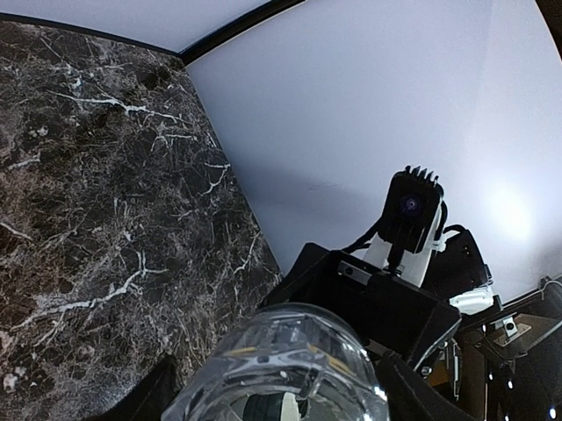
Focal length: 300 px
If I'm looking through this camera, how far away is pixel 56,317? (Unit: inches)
8.5 inches or so.
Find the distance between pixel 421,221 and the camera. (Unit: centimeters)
18.0 centimeters from the camera.
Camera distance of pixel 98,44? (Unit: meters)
About 0.379 meters from the camera.
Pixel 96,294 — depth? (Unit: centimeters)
Depth: 27.0 centimeters.
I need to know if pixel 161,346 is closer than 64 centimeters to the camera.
Yes
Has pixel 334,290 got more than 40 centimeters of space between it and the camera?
No
